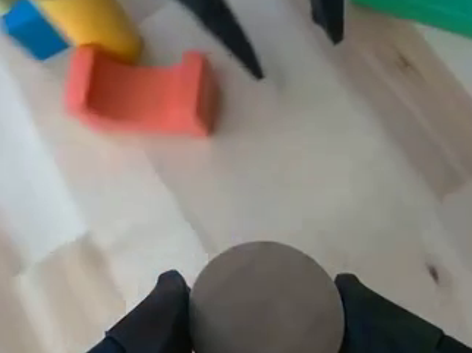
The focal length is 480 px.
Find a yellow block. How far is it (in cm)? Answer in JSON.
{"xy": [85, 13], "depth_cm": 19.2}
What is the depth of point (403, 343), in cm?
7.1
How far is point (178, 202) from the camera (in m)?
0.219
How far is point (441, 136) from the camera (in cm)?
20.2
